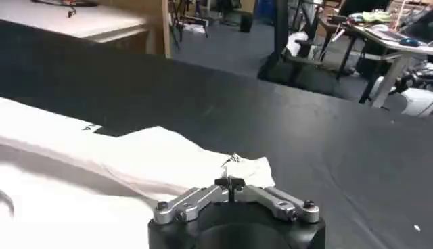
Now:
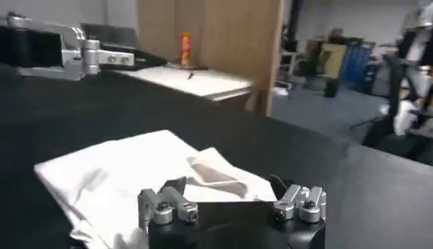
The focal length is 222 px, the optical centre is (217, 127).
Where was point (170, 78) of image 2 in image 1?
[43, 17]
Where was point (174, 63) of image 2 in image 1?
[53, 0]
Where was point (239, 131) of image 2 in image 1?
[112, 70]
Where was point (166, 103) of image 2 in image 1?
[30, 47]
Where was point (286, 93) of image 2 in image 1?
[203, 31]
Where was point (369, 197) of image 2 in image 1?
[207, 111]
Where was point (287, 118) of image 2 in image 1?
[204, 57]
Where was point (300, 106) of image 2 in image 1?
[217, 43]
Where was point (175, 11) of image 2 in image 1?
out of view
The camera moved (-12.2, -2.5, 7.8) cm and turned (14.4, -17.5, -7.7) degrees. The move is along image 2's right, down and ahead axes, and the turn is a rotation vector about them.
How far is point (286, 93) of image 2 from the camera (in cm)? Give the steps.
Match in image 1: (203, 31)
Lens distortion: small
Without the rotation = (203, 31) rotated by (-14.4, 17.5, 7.7) degrees = (280, 94)
Parallax in x = 280 - 286 = -6 px, too small to triangulate
Depth by eye: about 457.5 cm
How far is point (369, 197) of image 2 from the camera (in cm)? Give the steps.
Match in image 1: (207, 111)
Lens distortion: small
Without the rotation = (207, 111) rotated by (-14.4, 17.5, 7.7) degrees = (275, 171)
Parallax in x = 275 - 369 = -94 px
Pixels from centre = 275 - 217 = 58 px
Depth = (focal length * move right - pixels from centre * move ahead) / parallax = (222 * (-12.2) - 58 * 7.8) / (-94) = (-2708.4 - 452.4) / (-94) = -3160.8 / (-94) = 33.6 cm
